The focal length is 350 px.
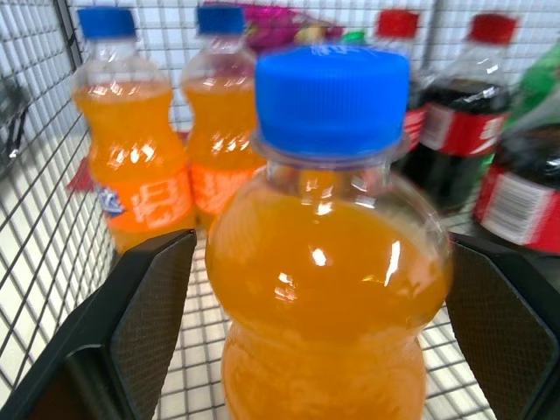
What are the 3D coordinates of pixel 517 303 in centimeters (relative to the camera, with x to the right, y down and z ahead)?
(4.5, 1.7, 6.5)

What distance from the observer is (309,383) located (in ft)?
0.296

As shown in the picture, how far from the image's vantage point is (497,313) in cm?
7.0

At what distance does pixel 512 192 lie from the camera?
0.614 ft

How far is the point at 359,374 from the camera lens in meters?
0.086

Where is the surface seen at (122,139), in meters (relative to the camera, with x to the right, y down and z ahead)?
(-0.099, -0.046, 0.218)

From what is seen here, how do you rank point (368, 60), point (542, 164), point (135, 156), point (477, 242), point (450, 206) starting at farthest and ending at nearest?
point (450, 206) > point (135, 156) > point (542, 164) > point (477, 242) > point (368, 60)

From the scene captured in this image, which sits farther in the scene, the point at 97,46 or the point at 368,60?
the point at 97,46

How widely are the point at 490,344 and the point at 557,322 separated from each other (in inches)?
0.67

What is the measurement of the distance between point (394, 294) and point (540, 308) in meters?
0.025

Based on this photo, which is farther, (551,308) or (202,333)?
(202,333)

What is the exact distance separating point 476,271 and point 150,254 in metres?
0.073

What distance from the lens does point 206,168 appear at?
24.5 cm

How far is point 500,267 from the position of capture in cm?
7.1

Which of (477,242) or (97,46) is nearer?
(477,242)

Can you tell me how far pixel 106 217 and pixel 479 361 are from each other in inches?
9.33

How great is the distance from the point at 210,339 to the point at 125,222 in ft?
0.320

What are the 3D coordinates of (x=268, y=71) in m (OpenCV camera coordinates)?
(-0.002, -0.025, 0.061)

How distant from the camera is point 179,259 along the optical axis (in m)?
0.088

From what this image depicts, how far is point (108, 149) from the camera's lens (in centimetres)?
22.0

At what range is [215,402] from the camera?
7.37 inches

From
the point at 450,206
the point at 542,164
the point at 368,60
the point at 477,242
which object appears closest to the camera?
the point at 368,60

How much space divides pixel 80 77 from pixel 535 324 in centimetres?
24.5
